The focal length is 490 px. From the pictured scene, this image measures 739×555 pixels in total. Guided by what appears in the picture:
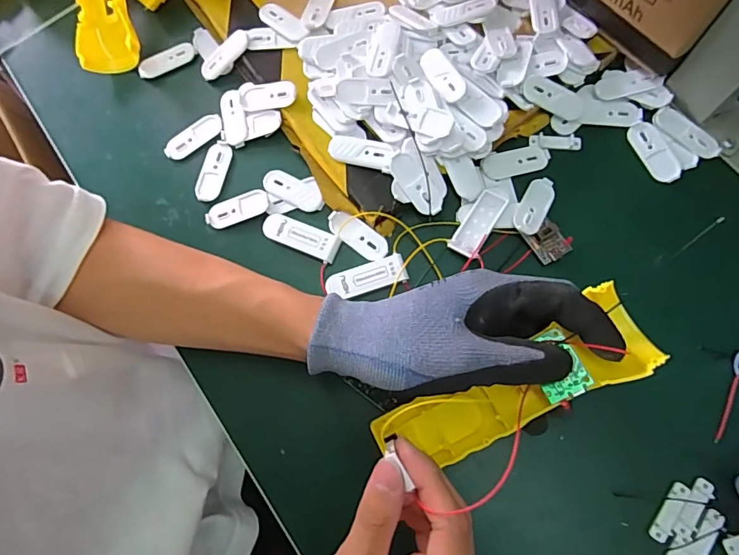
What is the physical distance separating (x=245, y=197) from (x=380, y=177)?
10.4 cm

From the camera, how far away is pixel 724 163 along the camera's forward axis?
34.1cm

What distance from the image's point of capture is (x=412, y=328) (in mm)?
252

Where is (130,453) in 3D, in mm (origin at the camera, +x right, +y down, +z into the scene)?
(-168, 123, 342)

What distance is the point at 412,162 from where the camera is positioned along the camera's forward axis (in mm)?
343

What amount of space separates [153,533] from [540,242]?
34.4 cm

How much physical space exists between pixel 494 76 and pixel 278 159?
17.1 centimetres

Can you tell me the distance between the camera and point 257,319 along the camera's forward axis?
0.929 feet

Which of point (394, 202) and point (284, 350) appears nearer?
point (284, 350)

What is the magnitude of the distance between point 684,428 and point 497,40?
295 millimetres

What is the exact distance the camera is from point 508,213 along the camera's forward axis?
33.9cm

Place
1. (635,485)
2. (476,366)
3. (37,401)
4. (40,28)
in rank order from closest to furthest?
(476,366) → (37,401) → (635,485) → (40,28)

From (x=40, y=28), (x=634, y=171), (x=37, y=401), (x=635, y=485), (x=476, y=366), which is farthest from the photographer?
(x=40, y=28)

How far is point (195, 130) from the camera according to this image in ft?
1.282

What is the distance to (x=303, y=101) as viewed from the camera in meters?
0.372

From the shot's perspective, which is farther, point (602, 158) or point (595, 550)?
point (602, 158)

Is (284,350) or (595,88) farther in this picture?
(595,88)

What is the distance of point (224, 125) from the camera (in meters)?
0.388

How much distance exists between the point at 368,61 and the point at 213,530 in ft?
1.269

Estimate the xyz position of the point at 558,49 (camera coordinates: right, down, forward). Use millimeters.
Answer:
(137, -166, 353)

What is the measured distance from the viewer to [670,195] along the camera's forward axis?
33.8 cm

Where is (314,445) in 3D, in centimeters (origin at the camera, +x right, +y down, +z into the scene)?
(-3.9, 11.9, 34.6)

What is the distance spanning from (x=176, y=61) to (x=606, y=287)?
376 millimetres
